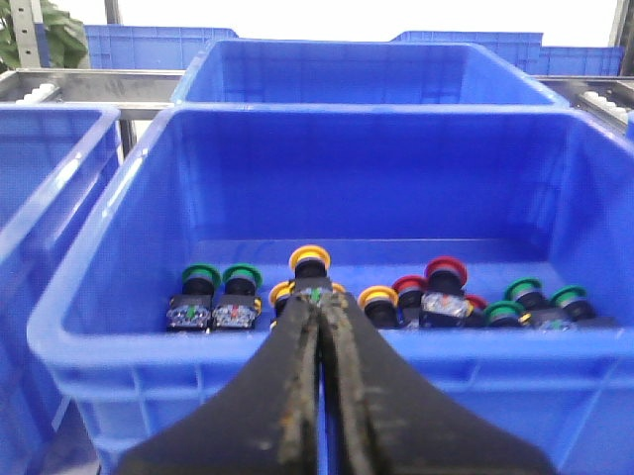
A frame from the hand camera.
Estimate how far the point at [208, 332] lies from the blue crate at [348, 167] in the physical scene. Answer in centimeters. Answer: My estimate is 22.5 cm.
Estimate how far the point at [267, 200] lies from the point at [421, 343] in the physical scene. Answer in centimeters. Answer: My estimate is 33.4 cm.
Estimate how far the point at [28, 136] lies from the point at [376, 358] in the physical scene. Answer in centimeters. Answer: My estimate is 50.6 cm.
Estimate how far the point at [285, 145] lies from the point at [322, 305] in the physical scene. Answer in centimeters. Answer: My estimate is 39.4 cm.
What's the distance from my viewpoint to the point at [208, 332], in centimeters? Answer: It's 41.1 cm away.
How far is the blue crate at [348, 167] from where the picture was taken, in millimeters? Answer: Depth: 522 mm.
